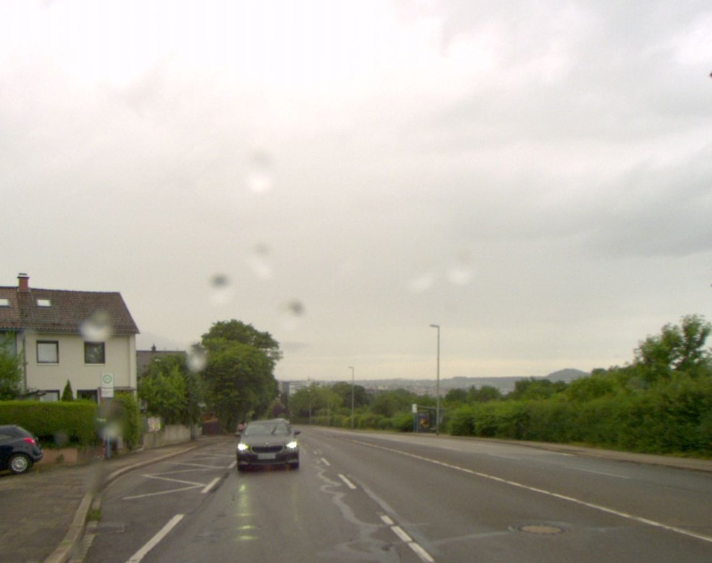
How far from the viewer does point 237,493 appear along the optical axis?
11707 millimetres

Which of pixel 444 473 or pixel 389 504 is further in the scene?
pixel 444 473

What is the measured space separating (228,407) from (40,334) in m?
23.2

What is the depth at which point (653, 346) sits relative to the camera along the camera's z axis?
1009 inches

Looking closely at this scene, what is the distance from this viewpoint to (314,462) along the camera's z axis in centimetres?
2047

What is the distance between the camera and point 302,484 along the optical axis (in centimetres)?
1382

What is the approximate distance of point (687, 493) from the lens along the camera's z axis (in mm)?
12035

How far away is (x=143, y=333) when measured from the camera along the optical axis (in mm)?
31507

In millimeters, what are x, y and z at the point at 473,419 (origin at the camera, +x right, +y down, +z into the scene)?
(9264, 11133, 45925)

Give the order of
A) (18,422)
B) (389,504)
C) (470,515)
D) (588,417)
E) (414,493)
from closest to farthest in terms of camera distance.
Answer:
(470,515), (389,504), (414,493), (18,422), (588,417)

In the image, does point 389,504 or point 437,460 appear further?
point 437,460

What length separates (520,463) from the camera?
1881 centimetres

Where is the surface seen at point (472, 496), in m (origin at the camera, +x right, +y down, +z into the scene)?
(2.30, 4.24, 11.06)

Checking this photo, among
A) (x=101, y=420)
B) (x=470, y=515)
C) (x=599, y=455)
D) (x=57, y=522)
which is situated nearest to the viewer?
(x=57, y=522)

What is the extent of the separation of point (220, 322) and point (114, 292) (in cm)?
2650

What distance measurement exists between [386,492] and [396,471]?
4.61 meters

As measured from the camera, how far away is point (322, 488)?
1275 cm

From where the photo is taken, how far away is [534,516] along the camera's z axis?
28.7 ft

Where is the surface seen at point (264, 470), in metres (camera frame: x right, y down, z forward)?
(-2.86, 5.80, 16.70)

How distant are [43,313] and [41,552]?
28090mm

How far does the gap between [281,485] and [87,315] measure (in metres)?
23.2

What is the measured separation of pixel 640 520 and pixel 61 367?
95.7 ft

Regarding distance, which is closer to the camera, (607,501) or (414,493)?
(607,501)
